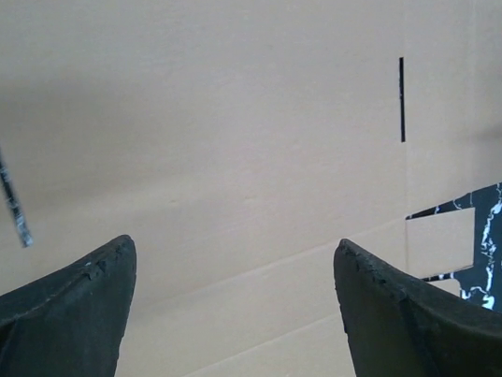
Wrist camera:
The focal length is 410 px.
Prompt: Please report the distance between the fingertips and the cardboard seen at column 179, row 93. In millimetres, please. A rough figure will do.
Response: Approximately 112 millimeters

